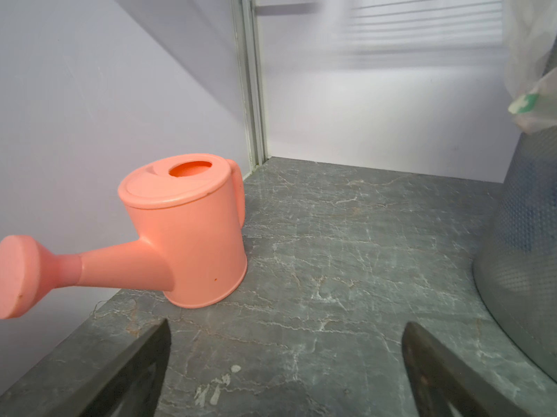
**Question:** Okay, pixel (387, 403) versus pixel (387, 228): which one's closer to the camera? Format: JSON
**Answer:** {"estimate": "pixel (387, 403)"}

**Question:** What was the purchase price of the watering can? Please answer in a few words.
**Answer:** The photo cannot tell.

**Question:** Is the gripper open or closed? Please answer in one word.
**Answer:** Open

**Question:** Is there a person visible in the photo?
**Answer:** No, there is not.

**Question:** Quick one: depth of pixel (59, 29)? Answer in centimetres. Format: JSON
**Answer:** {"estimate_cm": 22.5}

